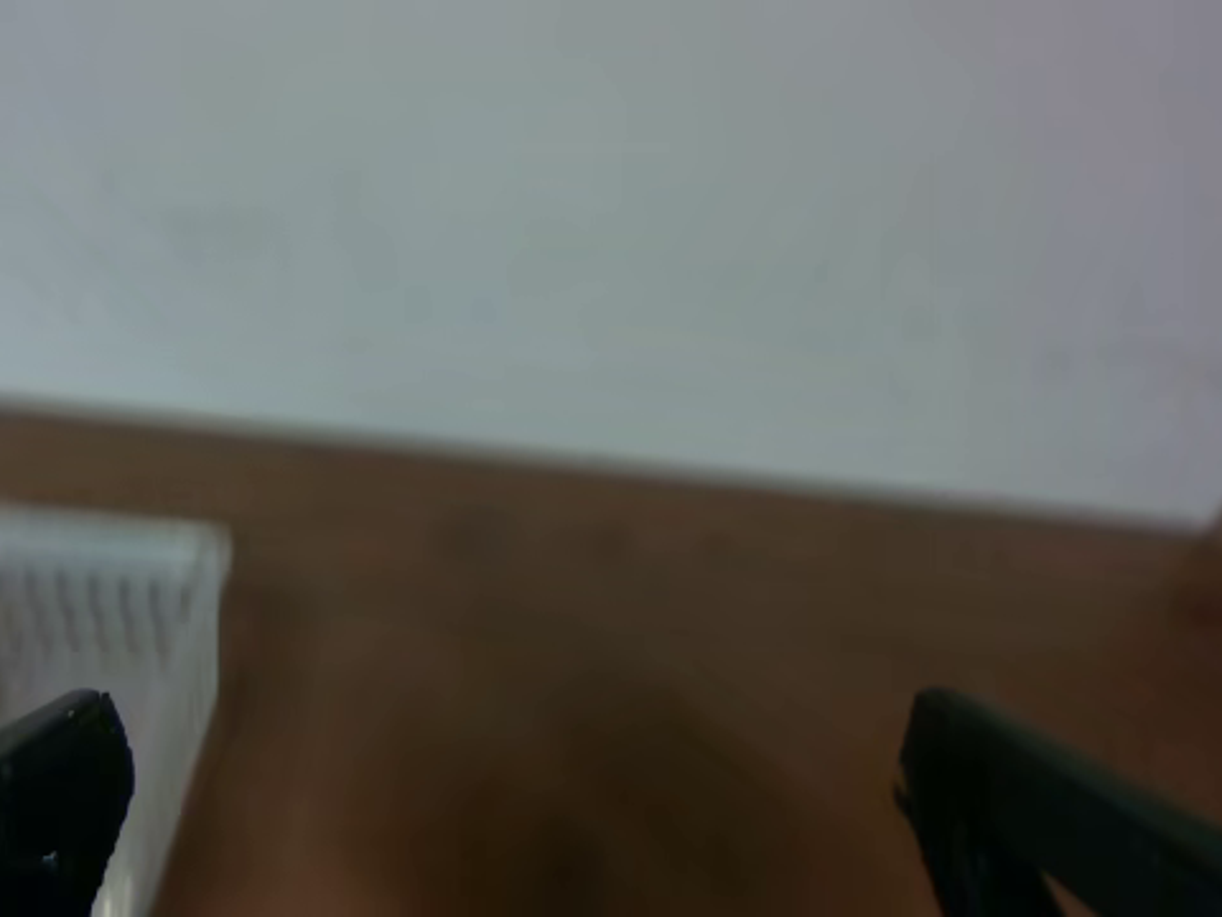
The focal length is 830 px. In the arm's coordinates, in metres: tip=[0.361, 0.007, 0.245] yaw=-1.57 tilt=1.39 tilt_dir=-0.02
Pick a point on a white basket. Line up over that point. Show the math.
White basket: at (34, 602)
Where the gripper would land: below the picture
Offset right in the picture: about -0.191 m
Offset up in the picture: about 0.204 m
Picture right, in the arm's axes = (cos(yaw), sin(yaw)) = (cos(-1.57), sin(-1.57)) = (0.001, -1.000)
Picture up, in the arm's axes = (-sin(yaw), cos(yaw)) = (1.000, 0.001)
Move = offset right * picture right + offset up * picture up = -0.191 * (0.001, -1.000) + 0.204 * (1.000, 0.001) = (0.204, 0.191) m
Goal = tip + move = (0.361, 0.007) + (0.204, 0.191) = (0.565, 0.198) m
Length of the move = sqrt(0.204^2 + 0.191^2) = 0.279 m
Lined up already (within 0.02 m)? 0.279 >= 0.02, so no
